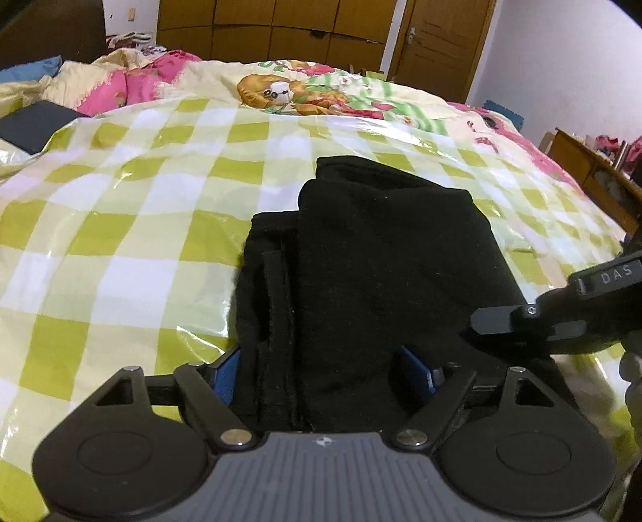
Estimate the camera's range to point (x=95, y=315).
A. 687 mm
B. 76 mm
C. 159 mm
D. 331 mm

C. 159 mm

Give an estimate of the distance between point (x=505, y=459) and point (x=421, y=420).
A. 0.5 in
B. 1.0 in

B. 1.0 in

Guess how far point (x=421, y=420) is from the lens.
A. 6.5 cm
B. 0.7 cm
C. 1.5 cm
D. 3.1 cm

A. 6.5 cm

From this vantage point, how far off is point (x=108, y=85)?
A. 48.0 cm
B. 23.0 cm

A. 48.0 cm

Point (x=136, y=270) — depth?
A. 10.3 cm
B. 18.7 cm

B. 18.7 cm

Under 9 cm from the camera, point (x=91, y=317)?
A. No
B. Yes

A. No

